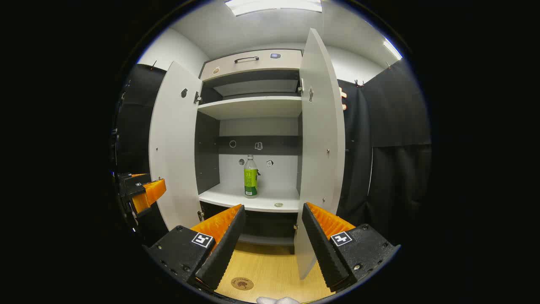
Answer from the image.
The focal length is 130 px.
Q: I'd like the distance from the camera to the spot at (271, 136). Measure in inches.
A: 28.2 in
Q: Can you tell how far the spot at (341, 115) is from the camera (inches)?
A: 6.9 in
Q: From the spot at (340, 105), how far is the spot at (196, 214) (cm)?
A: 66.7 cm
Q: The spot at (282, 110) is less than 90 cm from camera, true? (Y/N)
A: Y
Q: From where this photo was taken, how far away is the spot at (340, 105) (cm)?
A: 17.4 cm
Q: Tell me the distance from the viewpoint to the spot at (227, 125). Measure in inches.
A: 29.2 in
